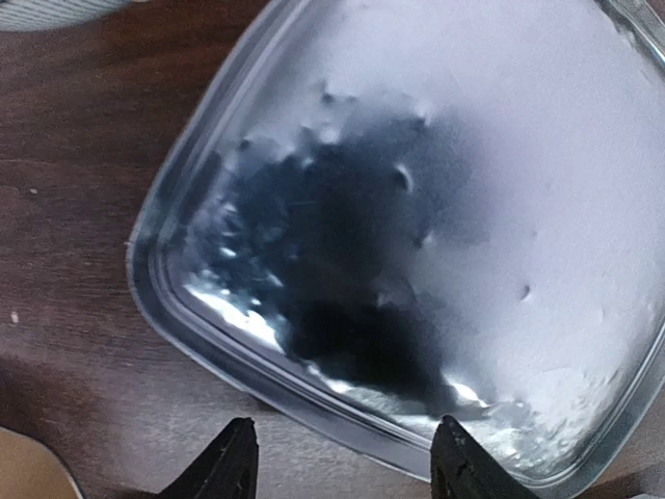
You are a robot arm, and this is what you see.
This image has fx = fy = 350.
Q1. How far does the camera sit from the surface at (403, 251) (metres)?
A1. 0.100 metres.

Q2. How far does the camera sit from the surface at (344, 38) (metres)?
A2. 0.094 metres.

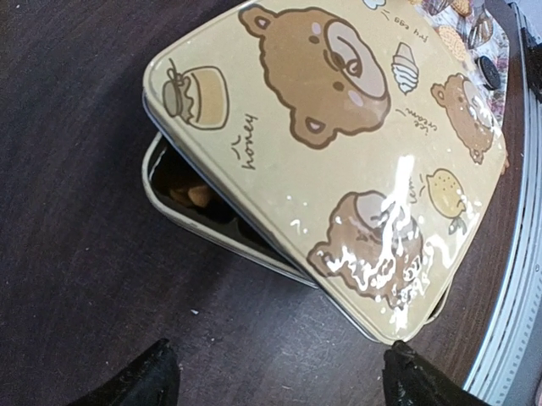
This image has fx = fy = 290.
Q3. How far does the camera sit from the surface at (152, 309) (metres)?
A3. 0.156 metres.

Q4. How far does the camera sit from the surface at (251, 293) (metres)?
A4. 0.174 metres.

